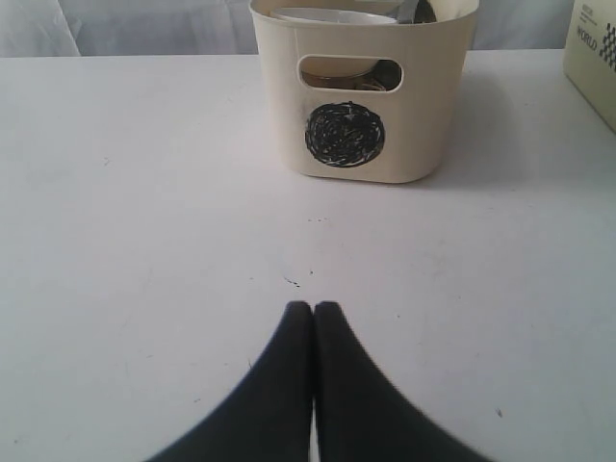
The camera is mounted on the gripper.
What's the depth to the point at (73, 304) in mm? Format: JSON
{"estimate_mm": 328}
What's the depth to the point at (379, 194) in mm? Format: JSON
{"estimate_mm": 411}
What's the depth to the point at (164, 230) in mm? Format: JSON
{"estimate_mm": 387}
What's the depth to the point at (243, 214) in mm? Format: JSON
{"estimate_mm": 398}
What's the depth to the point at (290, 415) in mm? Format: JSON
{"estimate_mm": 70}
